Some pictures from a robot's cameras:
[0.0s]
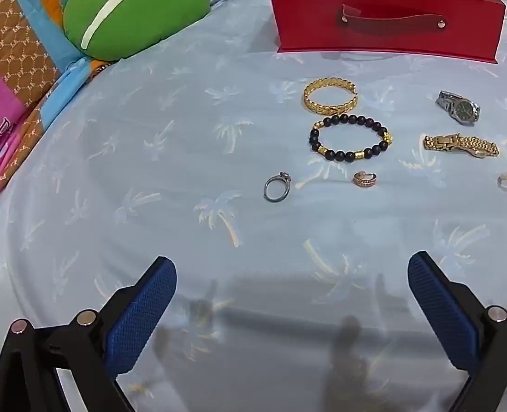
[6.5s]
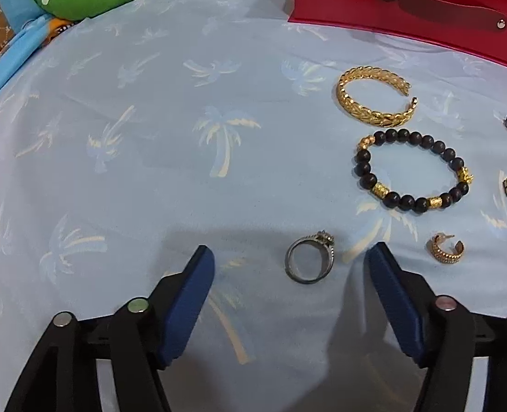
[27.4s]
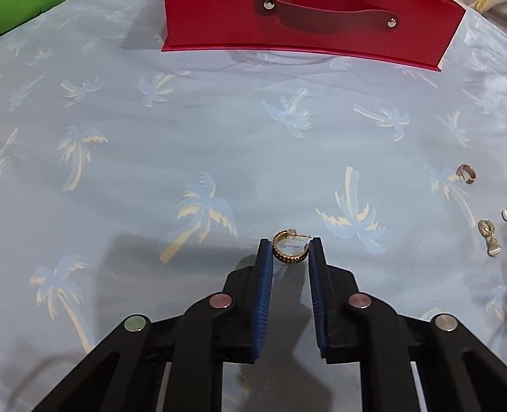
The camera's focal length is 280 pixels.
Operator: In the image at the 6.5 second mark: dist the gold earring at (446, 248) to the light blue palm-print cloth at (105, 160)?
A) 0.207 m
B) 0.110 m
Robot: A)
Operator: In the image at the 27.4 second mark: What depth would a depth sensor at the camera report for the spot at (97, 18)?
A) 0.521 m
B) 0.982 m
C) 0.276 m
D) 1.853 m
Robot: C)
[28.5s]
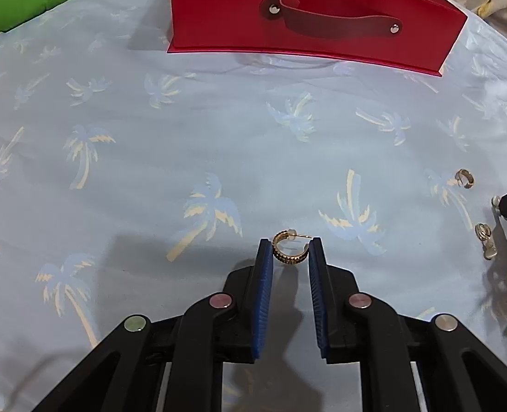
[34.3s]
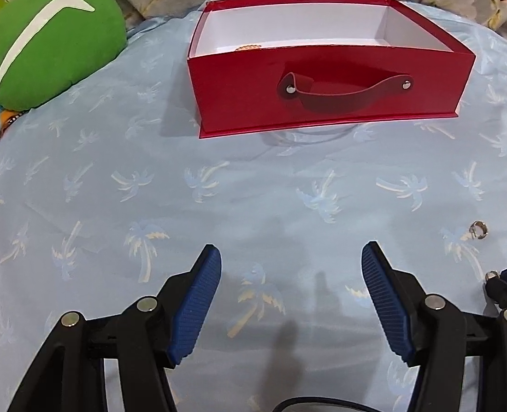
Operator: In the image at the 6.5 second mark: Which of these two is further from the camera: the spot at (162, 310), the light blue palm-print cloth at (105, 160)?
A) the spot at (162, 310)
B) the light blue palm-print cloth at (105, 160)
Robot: B)
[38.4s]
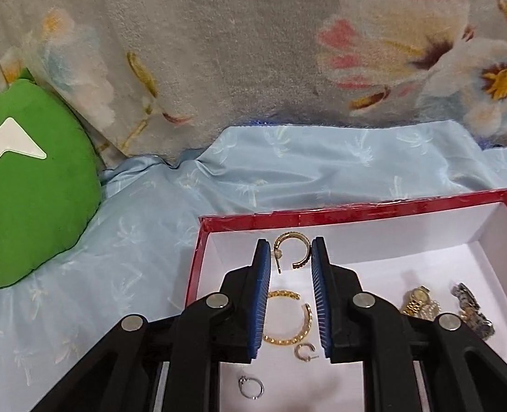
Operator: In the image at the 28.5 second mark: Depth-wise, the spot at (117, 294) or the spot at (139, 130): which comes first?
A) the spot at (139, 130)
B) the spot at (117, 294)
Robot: B)
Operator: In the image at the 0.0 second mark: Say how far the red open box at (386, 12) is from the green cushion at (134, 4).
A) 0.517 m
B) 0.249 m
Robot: A)
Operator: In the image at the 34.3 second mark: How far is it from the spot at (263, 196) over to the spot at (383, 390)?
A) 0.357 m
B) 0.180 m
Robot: B)
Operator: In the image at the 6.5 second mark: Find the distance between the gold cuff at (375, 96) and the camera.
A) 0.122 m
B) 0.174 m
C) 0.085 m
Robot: B)
